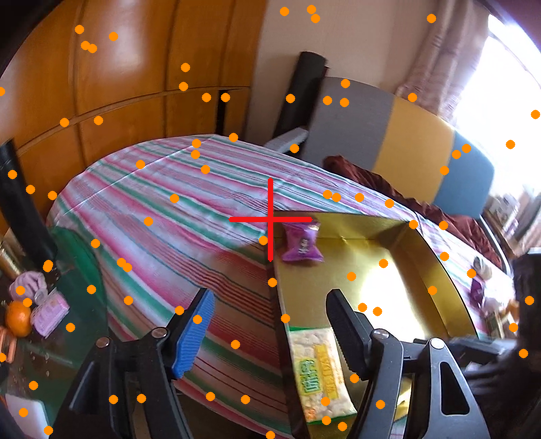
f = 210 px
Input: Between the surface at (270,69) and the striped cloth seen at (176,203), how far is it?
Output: roughly 49.2 inches
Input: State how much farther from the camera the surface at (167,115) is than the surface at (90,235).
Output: roughly 16.9 inches
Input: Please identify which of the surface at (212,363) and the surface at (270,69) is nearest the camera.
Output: the surface at (212,363)
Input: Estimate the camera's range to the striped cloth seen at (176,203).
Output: roughly 13.5 inches
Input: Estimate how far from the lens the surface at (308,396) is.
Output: roughly 5.3 inches
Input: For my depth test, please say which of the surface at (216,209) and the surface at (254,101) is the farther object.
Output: the surface at (254,101)
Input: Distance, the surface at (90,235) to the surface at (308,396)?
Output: roughly 14.6 inches
